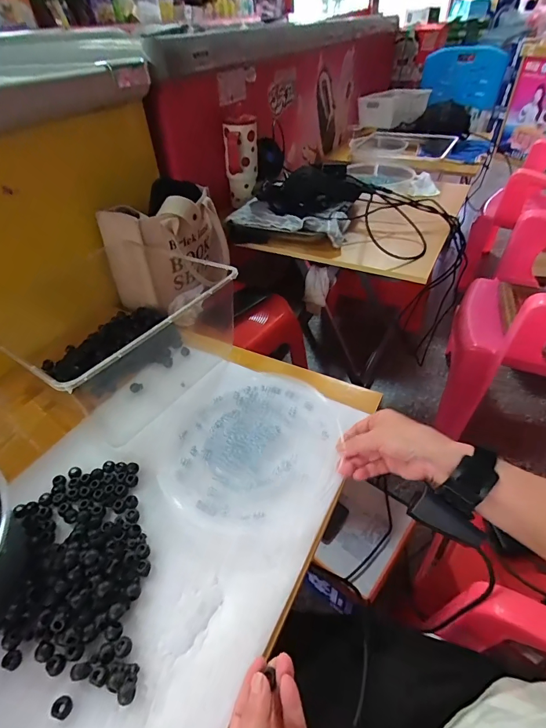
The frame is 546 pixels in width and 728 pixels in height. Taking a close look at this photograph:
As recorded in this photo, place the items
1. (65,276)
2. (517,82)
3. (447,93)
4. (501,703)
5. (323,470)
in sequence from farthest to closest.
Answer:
(517,82) > (447,93) > (65,276) > (323,470) > (501,703)

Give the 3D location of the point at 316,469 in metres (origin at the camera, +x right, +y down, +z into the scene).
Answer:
(0.057, 0.138, 0.483)

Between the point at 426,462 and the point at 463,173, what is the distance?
1303mm

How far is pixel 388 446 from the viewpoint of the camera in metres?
0.440

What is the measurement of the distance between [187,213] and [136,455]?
1.630ft

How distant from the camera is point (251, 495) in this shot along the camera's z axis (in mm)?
469

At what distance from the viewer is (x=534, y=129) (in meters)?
2.153

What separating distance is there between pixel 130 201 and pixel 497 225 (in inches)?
49.22

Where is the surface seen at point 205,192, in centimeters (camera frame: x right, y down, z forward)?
(-14.8, -37.4, 81.7)

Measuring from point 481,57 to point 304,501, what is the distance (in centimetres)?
196.7

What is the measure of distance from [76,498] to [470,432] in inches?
48.43

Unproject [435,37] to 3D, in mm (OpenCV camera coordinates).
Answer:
(696, -1401, 1613)

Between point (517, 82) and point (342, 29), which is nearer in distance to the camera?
point (342, 29)

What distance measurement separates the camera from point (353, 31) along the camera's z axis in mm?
1468

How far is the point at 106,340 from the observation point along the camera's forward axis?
73.0cm

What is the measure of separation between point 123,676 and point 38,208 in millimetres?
892

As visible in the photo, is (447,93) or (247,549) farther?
(447,93)

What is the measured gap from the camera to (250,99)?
111.6cm

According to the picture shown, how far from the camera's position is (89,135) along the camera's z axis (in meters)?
0.807

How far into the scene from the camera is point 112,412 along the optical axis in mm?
584

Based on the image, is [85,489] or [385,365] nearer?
[85,489]

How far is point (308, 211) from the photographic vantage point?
38.15 inches

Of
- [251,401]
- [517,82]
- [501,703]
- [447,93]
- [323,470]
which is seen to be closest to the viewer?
[501,703]
